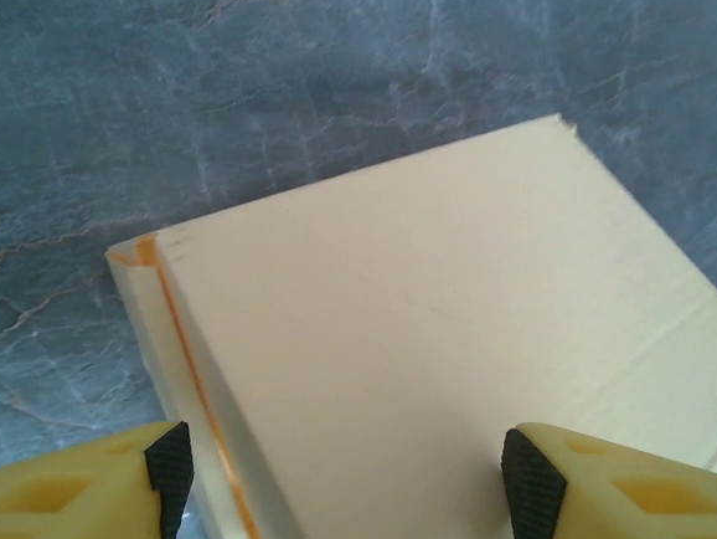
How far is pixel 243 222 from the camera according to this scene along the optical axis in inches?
4.45

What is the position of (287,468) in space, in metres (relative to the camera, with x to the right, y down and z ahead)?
(-0.013, 0.037, 0.090)

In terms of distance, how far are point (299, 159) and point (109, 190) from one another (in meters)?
0.059

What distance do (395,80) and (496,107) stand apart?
55mm

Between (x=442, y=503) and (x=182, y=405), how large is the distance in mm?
71

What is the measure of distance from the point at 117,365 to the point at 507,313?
4.19 inches

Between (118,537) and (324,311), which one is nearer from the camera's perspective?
(118,537)

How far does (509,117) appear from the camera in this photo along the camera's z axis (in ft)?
0.705

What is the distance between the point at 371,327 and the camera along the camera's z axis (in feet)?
0.356

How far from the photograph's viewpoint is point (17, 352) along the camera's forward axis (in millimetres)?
120

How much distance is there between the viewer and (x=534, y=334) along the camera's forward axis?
0.124m

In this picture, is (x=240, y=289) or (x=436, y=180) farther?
(x=436, y=180)

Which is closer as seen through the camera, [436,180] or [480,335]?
[480,335]

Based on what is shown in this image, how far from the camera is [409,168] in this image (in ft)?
0.451

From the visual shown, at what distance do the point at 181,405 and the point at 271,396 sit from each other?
4.4 cm

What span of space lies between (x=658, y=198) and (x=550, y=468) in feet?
0.904

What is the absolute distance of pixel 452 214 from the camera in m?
0.133

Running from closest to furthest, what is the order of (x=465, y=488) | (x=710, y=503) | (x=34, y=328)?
1. (x=710, y=503)
2. (x=465, y=488)
3. (x=34, y=328)

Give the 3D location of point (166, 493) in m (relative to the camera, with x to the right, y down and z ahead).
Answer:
(-0.033, 0.038, 0.082)

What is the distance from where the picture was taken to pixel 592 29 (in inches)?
9.59

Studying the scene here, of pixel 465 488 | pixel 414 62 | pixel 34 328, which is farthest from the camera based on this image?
pixel 414 62

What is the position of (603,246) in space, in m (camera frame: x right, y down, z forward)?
(0.075, -0.007, 0.151)

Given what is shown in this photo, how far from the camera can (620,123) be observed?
0.871 ft
